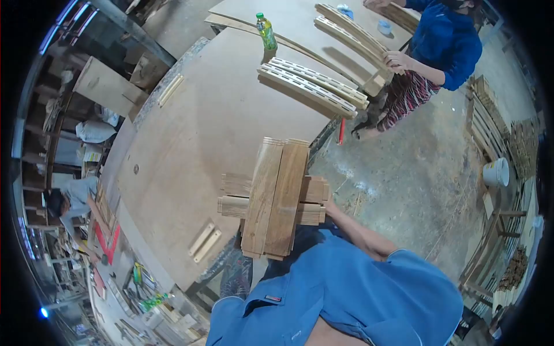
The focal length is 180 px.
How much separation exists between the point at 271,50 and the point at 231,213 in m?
0.768

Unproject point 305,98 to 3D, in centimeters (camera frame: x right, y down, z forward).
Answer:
(9.4, -28.6, 62.8)

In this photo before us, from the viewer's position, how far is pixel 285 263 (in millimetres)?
397

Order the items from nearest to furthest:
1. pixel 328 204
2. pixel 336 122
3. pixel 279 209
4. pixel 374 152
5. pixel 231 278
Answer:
pixel 279 209 < pixel 231 278 < pixel 328 204 < pixel 336 122 < pixel 374 152

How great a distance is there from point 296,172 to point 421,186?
164.2 cm

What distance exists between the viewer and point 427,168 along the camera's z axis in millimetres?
1313

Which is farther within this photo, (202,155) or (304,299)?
(202,155)

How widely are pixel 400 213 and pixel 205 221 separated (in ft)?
5.109

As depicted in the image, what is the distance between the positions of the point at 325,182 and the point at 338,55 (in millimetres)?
611

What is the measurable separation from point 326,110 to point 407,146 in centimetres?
126.6

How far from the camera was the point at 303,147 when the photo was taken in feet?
1.099

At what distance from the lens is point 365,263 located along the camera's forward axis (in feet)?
0.924

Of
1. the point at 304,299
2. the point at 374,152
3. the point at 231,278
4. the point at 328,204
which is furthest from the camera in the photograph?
the point at 374,152

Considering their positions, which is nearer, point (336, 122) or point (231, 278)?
point (231, 278)

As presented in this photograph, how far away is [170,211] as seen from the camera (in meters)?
0.681

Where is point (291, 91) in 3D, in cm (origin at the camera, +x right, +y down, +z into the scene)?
(3.9, -32.2, 64.0)

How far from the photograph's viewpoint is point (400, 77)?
2.637ft

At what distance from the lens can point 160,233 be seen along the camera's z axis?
2.248 feet

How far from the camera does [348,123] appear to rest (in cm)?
142.7

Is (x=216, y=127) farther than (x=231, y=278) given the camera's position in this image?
Yes

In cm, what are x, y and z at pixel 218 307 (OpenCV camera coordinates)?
(-14.0, 29.8, 29.1)

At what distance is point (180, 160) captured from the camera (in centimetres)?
70.3

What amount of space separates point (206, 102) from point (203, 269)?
76.1cm
